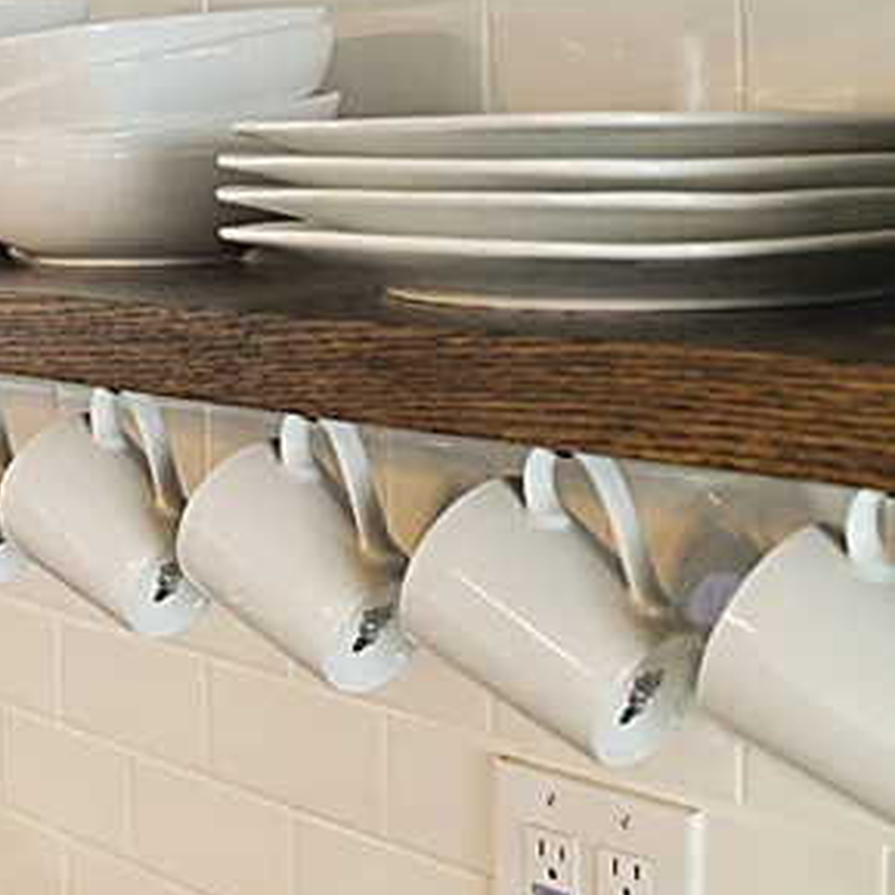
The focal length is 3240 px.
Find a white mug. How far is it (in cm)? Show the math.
Position in the image: (555, 611)
Opposite edges: (450, 506), (673, 729)
Size in the image = √((673 - 450)² + (729 - 506)²) = 315 px
True size ≈ 12.5 cm
Distance = focal length · true size / size in the image = 3240 · 12.5 / 315 = 128.6 cm
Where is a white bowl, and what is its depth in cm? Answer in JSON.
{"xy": [156, 85], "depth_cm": 136.2}
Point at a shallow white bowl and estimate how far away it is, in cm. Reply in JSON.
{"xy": [97, 48], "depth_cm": 137.0}
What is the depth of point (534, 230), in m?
1.138
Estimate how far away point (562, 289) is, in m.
1.152
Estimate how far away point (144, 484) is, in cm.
151.6
